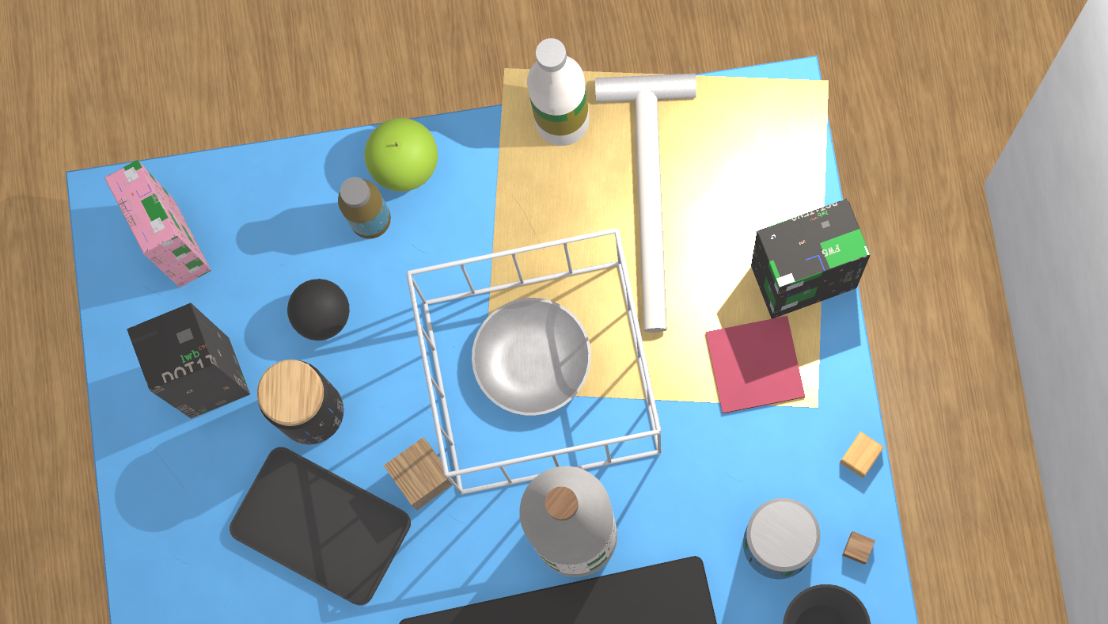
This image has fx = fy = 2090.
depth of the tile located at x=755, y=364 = 2.24 meters
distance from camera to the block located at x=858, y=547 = 2.18 meters
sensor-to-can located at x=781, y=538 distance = 2.10 meters
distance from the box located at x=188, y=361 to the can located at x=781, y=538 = 0.62 meters
